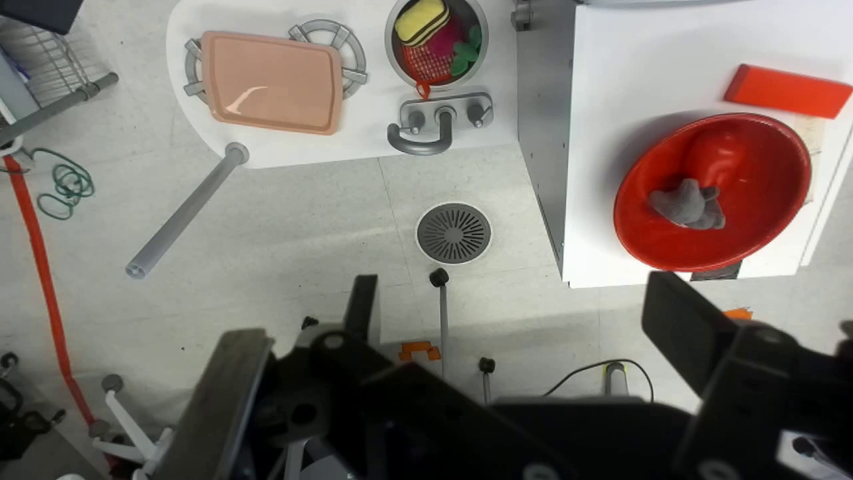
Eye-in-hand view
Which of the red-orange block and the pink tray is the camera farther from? I'd go with the pink tray.
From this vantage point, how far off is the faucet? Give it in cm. The faucet sits about 73.2 cm away.
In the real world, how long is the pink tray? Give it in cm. I'd say 22.6 cm.
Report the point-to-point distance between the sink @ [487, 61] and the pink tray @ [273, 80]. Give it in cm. Somewhere around 35.2 cm.
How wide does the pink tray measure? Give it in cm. That'd be about 15.2 cm.
